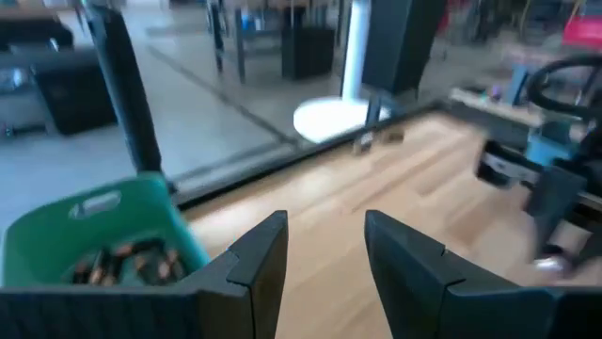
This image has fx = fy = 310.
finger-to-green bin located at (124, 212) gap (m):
0.328
